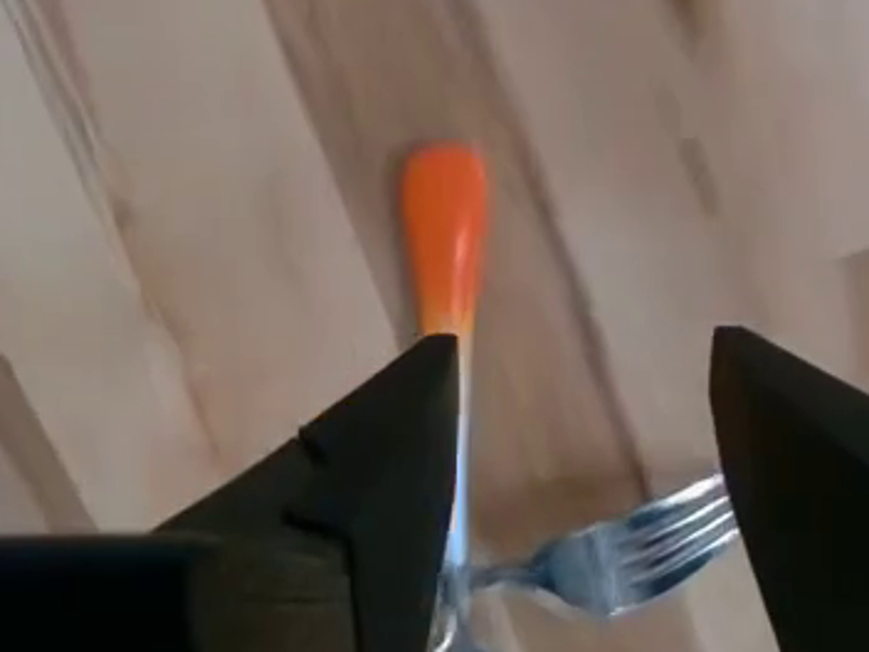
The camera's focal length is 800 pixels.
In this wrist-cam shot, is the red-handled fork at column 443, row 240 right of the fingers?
no
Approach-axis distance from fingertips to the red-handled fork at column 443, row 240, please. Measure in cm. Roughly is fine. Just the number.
6
